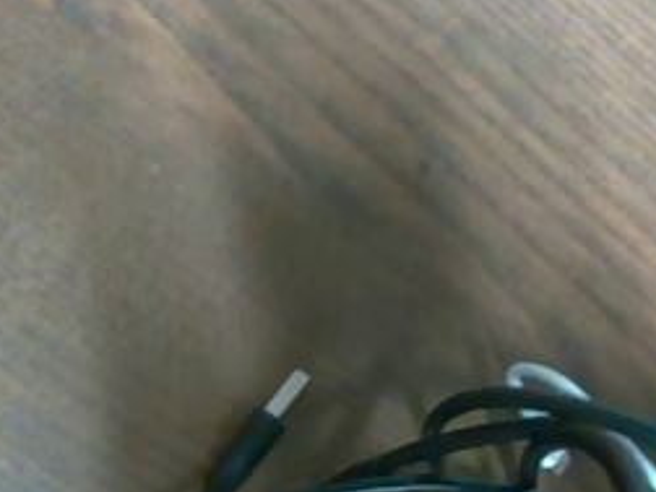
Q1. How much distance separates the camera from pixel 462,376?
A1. ~9.3 inches.

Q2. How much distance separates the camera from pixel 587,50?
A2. ~11.4 inches.

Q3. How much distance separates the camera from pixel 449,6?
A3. ~10.9 inches.

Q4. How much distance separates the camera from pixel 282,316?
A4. ~8.9 inches.

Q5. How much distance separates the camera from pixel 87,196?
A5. ~8.7 inches.

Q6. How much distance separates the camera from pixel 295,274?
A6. ~9.1 inches.

